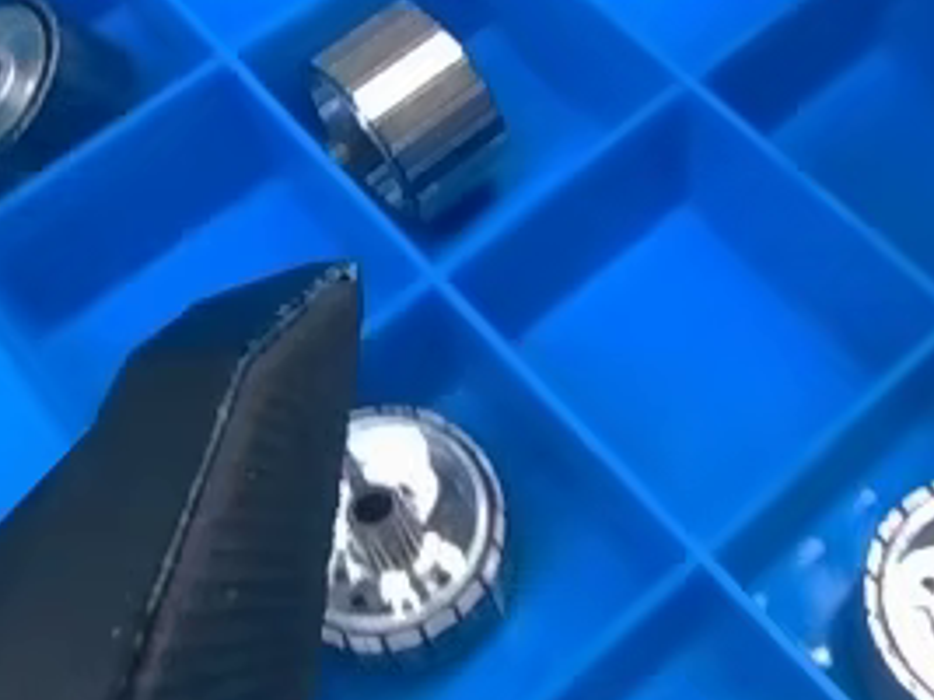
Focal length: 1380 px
[request] For my lab report, what is the width of the metal roller at (407,110), in m?
[reply] roughly 0.027 meters
[request] Camera distance of the metal roller at (407,110), in m?
[reply] Somewhere near 0.222 meters.
